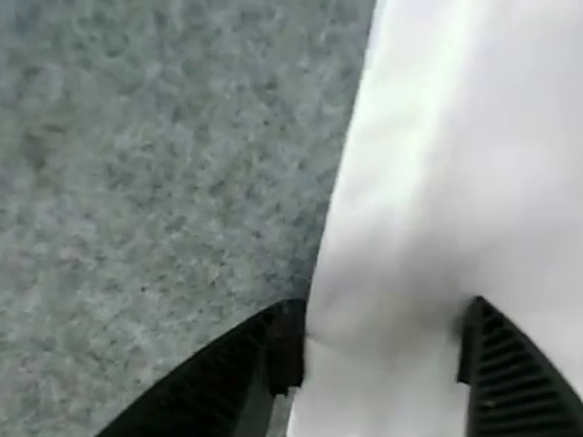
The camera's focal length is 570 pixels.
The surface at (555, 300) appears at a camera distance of 5 in.
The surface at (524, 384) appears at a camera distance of 4 in.
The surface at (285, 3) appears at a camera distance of 4 in.
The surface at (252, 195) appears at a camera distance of 5 in.
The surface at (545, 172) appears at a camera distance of 4 in.
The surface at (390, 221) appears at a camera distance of 5 in.
